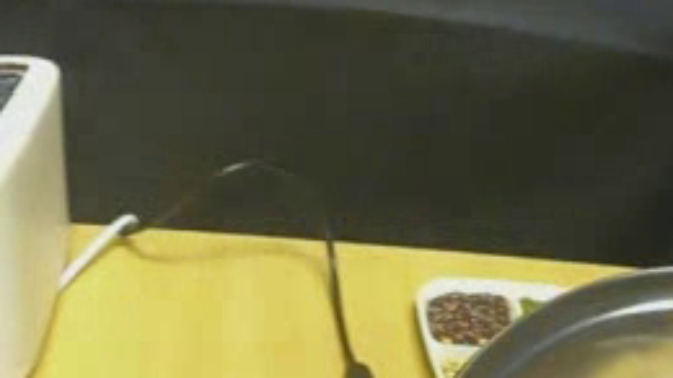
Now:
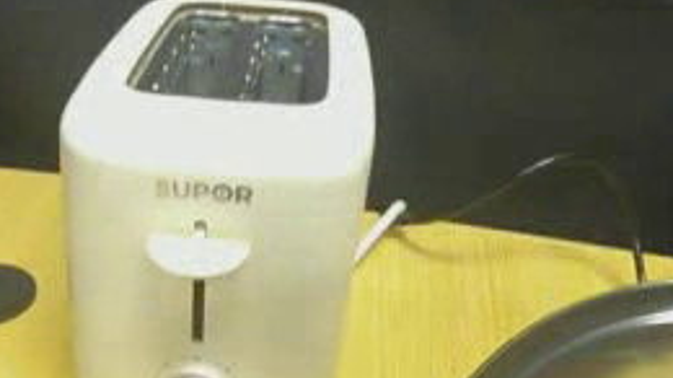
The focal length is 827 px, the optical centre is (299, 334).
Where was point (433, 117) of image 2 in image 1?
[163, 141]
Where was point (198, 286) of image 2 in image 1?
out of view
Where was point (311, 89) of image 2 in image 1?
out of view
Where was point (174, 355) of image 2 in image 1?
out of view
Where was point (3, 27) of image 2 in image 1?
out of view
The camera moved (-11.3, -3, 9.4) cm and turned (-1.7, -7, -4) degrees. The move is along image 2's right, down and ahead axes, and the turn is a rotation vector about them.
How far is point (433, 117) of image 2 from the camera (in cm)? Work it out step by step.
In image 1: (163, 141)
Lens distortion: too large to triangulate
Depth ≈ 59.3 cm
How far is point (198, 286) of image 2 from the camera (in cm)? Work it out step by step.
In image 1: out of view, so can't triangulate
Depth ≈ 29.7 cm
